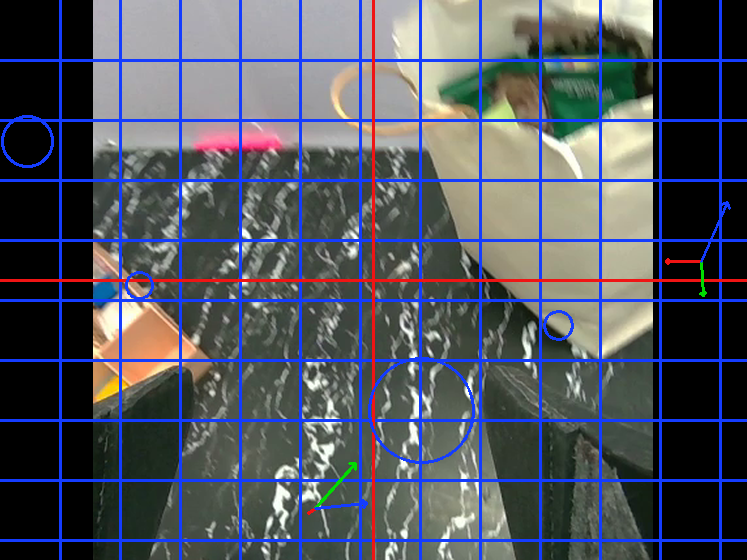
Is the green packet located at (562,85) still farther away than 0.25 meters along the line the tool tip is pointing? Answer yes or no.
Yes

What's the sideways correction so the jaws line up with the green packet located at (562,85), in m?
0.196 meters to the right

